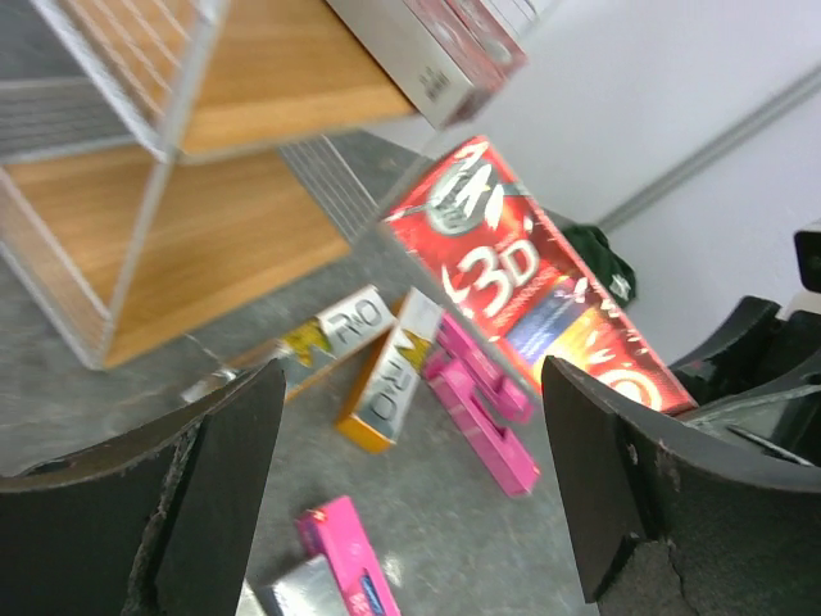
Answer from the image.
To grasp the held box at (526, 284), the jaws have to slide right.
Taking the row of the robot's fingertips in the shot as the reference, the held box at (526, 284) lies above it.
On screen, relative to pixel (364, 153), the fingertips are lower.
